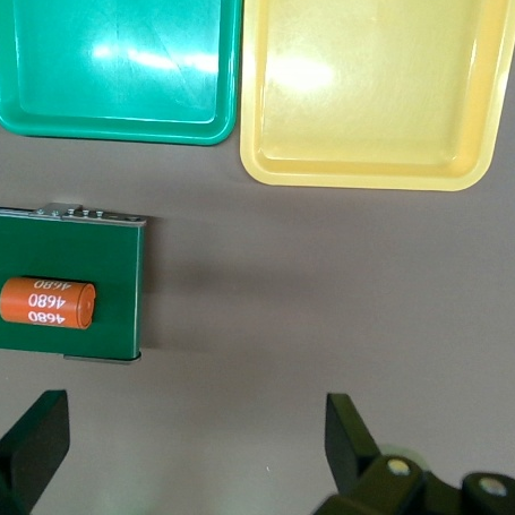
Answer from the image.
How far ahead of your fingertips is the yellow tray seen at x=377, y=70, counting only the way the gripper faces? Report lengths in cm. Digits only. 31.7
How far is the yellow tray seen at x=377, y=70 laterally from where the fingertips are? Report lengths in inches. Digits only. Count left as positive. -6.6
